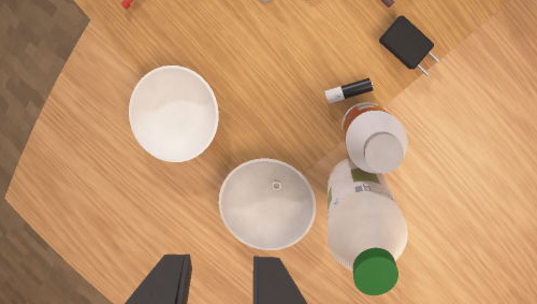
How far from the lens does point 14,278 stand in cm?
159.8

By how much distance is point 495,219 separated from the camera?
0.398 metres

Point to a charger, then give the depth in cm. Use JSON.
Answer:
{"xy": [407, 43], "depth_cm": 35.5}

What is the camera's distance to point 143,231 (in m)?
0.473

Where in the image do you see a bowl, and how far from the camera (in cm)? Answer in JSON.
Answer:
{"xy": [266, 205], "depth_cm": 43.3}

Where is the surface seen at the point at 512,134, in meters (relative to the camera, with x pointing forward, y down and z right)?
(0.373, -0.025, 0.285)

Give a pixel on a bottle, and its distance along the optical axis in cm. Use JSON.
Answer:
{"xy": [365, 227], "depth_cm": 25.8}

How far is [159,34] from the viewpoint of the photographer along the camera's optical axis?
1.344ft

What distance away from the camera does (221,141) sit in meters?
0.427

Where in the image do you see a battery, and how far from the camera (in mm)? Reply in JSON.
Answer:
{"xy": [349, 90], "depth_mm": 380}

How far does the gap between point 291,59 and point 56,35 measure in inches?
49.61

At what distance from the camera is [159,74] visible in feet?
1.315

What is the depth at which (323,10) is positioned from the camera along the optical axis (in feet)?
1.240

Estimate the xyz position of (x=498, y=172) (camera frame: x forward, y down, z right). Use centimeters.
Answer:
(38.6, 1.9, 27.1)

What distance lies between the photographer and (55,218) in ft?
1.622
